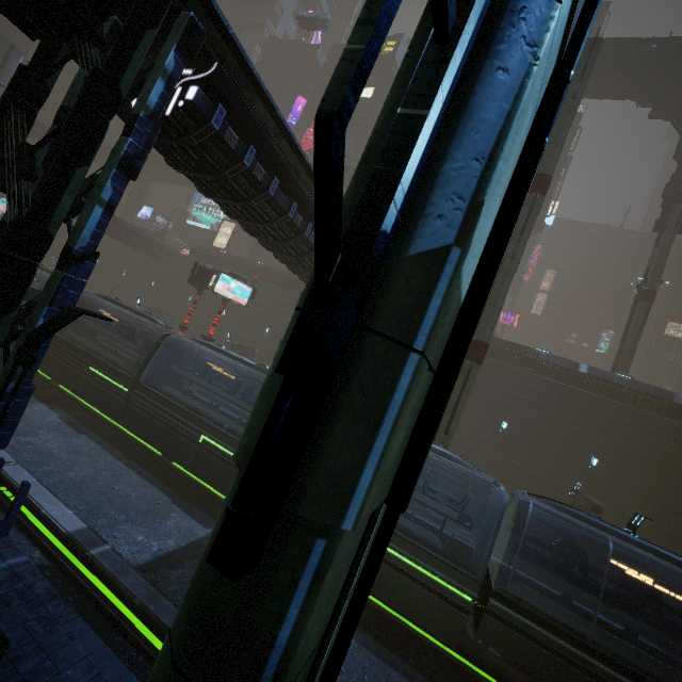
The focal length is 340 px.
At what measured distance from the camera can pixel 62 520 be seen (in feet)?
30.7

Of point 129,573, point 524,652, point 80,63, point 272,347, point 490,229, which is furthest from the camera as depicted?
point 272,347

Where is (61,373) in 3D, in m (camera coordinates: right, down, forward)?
(-15.30, 1.78, 18.66)

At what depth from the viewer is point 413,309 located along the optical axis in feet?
5.35

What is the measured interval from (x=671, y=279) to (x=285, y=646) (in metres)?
93.2

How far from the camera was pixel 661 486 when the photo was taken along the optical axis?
75.8 ft

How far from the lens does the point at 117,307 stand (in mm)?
43812

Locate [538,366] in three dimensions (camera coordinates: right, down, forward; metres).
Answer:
(15.80, 2.00, 27.25)

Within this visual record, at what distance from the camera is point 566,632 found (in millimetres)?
9469

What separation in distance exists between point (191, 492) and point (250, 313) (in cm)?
2436

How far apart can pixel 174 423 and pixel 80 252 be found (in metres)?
10.4

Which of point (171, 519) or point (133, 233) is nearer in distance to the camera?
point (171, 519)

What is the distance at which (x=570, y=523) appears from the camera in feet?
77.4

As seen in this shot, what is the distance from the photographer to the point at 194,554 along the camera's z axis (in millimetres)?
11266

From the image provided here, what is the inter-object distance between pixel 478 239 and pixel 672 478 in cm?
3167

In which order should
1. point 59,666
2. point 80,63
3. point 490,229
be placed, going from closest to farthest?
point 490,229 < point 59,666 < point 80,63

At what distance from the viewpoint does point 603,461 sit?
80.1ft

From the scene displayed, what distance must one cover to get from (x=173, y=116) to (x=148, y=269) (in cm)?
4118

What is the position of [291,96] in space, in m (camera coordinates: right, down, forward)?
(-8.44, -41.66, 58.09)

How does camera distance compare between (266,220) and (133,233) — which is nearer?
(266,220)

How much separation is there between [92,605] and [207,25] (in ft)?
44.2

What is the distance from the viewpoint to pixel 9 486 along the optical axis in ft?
32.8

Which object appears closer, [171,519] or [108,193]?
[108,193]
